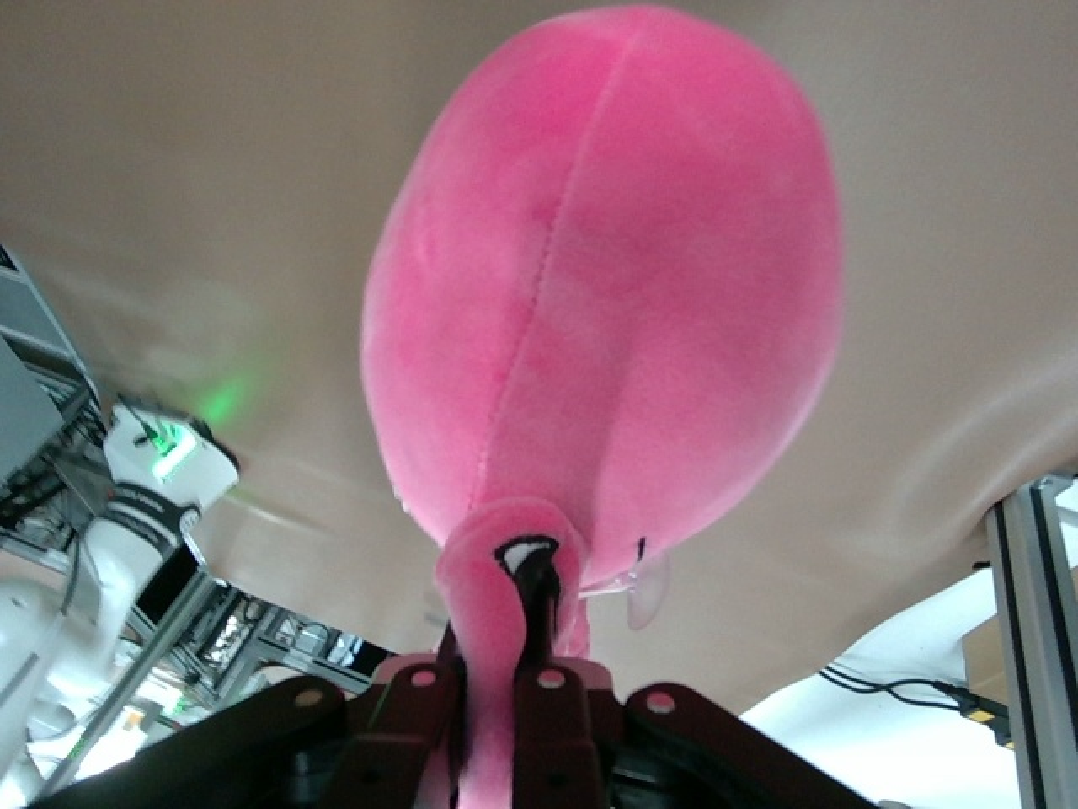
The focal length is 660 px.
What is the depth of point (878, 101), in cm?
37.3
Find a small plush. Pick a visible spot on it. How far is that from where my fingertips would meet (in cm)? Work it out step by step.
Where the fingertips would meet: at (502, 658), depth ≈ 16.4 cm
Small plush: at (603, 287), depth ≈ 14.9 cm
Ahead = object depth − fingertip depth = 14.9 − 16.4 = -1.5 cm
Right of the fingertips ≈ 2.4 cm
Down from the fingertips ≈ -9.0 cm
Total distance = √(ahead² + right² + down²) = √((-1.5)² + 2.4² + (-9.0)²) = 9.4 cm
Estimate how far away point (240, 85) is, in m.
0.509
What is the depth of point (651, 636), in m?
1.045
